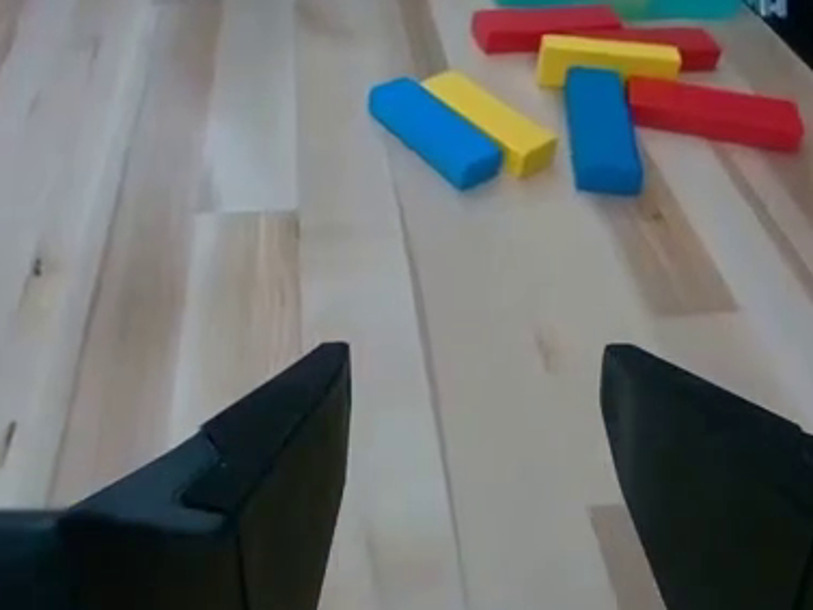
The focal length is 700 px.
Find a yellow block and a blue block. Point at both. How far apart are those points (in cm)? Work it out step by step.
Yellow block: at (525, 141), depth ~ 33.3 cm
Blue block: at (451, 145), depth ~ 32.8 cm
Difference across the image ~ 3.5 cm
Depth difference = 33.3 - 32.8 = 0.5 cm
Total distance = sqrt(difference across the image**2 + depth difference**2) = sqrt(3.5**2 + 0.5**2) = 3.5 cm
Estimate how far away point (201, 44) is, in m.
0.402
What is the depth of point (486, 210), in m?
0.318
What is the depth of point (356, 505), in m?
0.217
